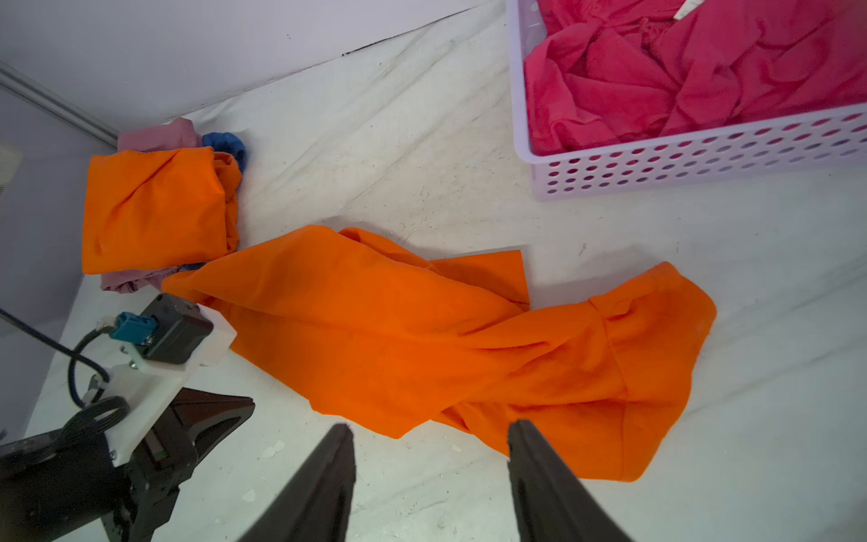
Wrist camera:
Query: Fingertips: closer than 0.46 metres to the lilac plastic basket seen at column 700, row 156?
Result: Yes
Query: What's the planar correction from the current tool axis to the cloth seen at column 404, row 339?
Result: Left 0.025 metres / down 0.106 metres
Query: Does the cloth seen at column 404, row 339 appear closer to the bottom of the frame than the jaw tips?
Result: No
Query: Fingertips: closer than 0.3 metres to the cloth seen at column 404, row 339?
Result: Yes
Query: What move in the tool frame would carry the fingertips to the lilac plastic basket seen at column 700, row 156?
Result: Right 0.210 metres / up 0.052 metres / forward 0.186 metres
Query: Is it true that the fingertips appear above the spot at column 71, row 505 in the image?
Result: Yes
